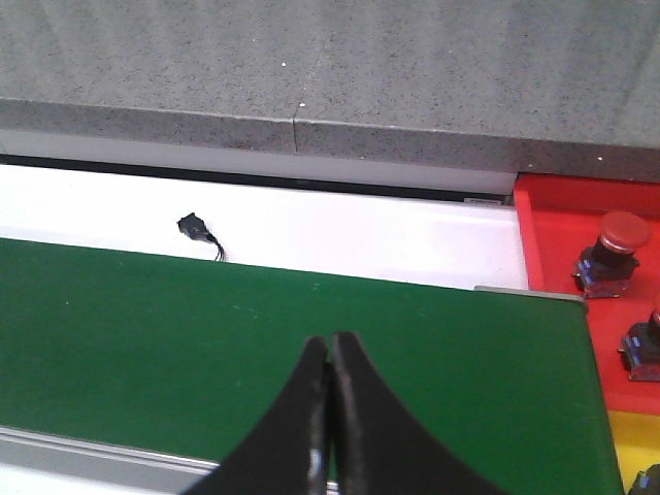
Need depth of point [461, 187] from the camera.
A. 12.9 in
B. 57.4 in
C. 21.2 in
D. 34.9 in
C. 21.2 in
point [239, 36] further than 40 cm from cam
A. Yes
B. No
A. Yes
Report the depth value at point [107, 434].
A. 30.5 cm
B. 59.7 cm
A. 30.5 cm
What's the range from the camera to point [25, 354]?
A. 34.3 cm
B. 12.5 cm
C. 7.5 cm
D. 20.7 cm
A. 34.3 cm
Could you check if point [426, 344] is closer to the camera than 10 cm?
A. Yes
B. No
B. No
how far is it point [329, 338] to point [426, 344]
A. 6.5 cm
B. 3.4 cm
A. 6.5 cm
